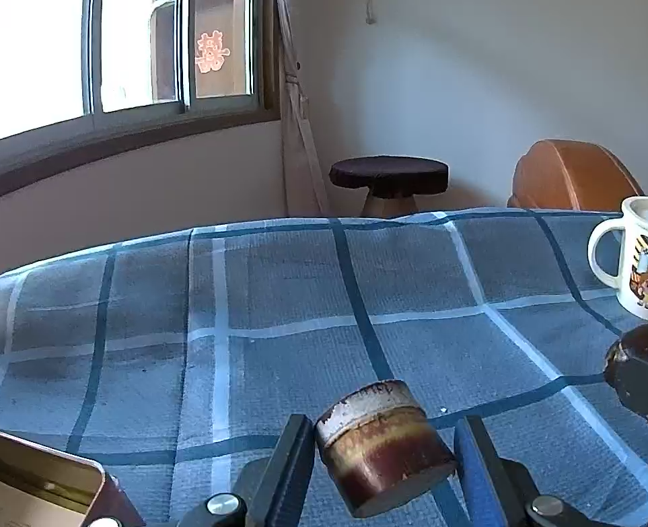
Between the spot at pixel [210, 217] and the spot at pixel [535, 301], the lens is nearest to the spot at pixel [535, 301].
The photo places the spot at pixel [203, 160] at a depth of 1.77 m.
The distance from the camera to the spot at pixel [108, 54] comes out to 1.26 m.
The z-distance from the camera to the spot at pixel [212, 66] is 1.91 m.
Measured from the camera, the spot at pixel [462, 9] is 2.00 m away.
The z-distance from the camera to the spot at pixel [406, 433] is 0.10 m.
